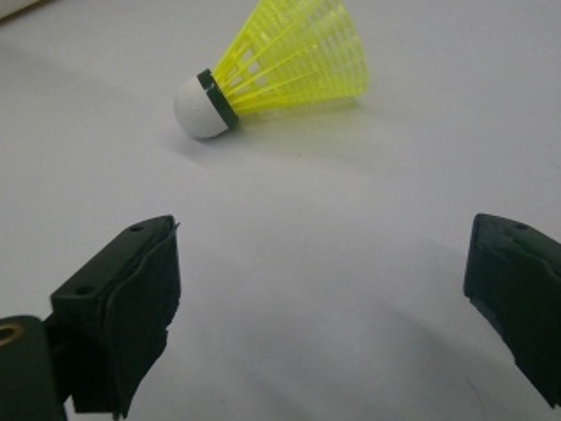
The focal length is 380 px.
Along the camera's viewing axis, the spot at (439, 313) is 11.6 cm out.
Between the spot at (228, 276) and the spot at (288, 125), the distance is 8.1 cm.
The spot at (556, 300) lies at roughly 6.3 cm from the camera.
The distance between the lens and the spot at (228, 276) is 13.2 cm.
The distance between the camera and the spot at (288, 125) comes out to 17.9 cm.
